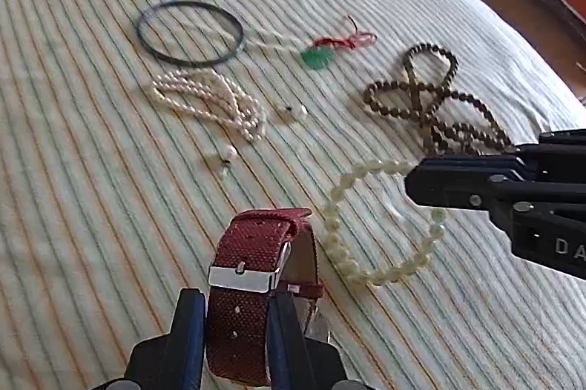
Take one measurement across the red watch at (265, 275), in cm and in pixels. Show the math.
Real size: about 5.4 cm
Edge pixels: (260, 386), (269, 209)
Apparent size = sqrt((269 - 260)^2 + (386 - 209)^2) = 177 px
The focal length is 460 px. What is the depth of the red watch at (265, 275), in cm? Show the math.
Distance = focal length * real size / apparent size = 460 * 5.4 / 177 = 14.0 cm
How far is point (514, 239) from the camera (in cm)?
13.6
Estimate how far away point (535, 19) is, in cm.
125.0
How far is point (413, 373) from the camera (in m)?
0.18
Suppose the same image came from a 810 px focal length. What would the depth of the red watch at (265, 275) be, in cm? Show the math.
Distance = focal length * real size / apparent size = 810 * 5.4 / 177 = 24.7 cm
